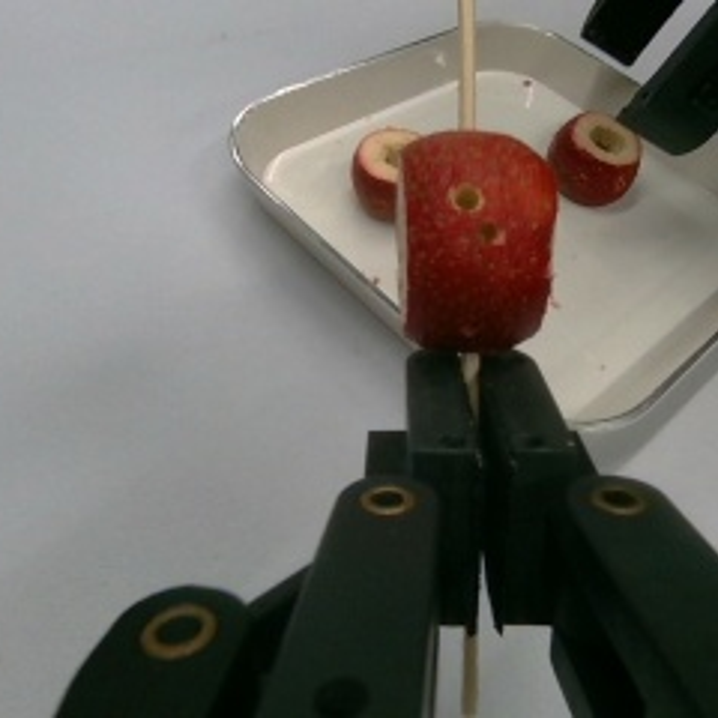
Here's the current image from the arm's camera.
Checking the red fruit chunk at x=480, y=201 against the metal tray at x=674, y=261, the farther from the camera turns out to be the metal tray.
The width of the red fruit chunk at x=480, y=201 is 2 cm.
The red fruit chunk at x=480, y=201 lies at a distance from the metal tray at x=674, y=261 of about 15 cm.
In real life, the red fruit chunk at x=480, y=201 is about 3 cm long.
